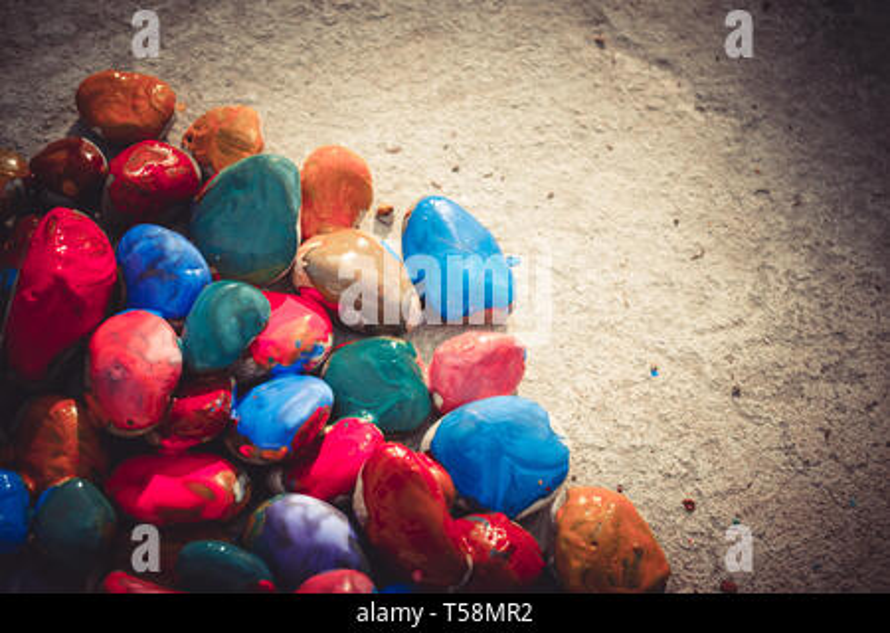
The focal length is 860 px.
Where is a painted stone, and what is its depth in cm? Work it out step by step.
Pixel: (501, 453)
Edge pixels: (434, 426), (564, 479)
Apparent size = sqrt((564 - 434)^2 + (479 - 426)^2) = 140 px
True size: about 4.1 cm
Depth = focal length * true size / apparent size = 860 * 4.1 / 140 = 25.2 cm
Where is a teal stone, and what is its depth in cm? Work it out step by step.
Pixel: (250, 220)
Edge pixels: (232, 277), (269, 155)
Apparent size = sqrt((269 - 232)^2 + (277 - 155)^2) = 127 px
True size: about 3.9 cm
Depth = focal length * true size / apparent size = 860 * 3.9 / 127 = 26.4 cm
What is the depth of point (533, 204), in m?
0.318
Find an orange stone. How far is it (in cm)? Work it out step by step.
Pixel: (606, 544)
Edge pixels: (562, 505), (663, 590)
Apparent size = sqrt((663 - 562)^2 + (590 - 505)^2) = 132 px
True size: about 3.8 cm
Depth = focal length * true size / apparent size = 860 * 3.8 / 132 = 24.8 cm
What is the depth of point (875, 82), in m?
0.351
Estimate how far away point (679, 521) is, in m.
0.270
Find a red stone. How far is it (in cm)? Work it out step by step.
Pixel: (412, 517)
Edge pixels: (378, 448), (447, 586)
Apparent size = sqrt((447 - 378)^2 + (586 - 448)^2) = 154 px
True size: about 4.2 cm
Depth = focal length * true size / apparent size = 860 * 4.2 / 154 = 23.5 cm
